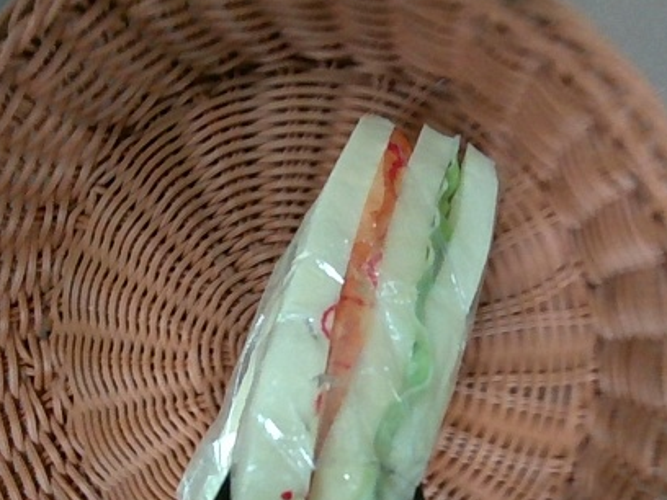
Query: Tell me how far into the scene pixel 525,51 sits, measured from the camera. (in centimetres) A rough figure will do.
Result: 18 centimetres
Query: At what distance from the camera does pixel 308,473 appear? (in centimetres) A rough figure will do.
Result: 13 centimetres
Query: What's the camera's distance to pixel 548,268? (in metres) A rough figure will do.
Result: 0.21 metres
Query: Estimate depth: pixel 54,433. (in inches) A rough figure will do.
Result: 10 inches
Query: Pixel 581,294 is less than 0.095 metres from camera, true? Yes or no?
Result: no
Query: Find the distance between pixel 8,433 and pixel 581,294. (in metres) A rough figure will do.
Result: 0.21 metres
